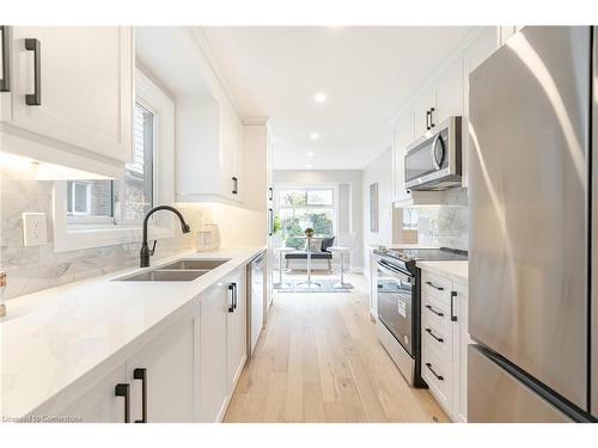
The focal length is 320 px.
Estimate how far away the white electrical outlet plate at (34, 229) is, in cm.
117.6
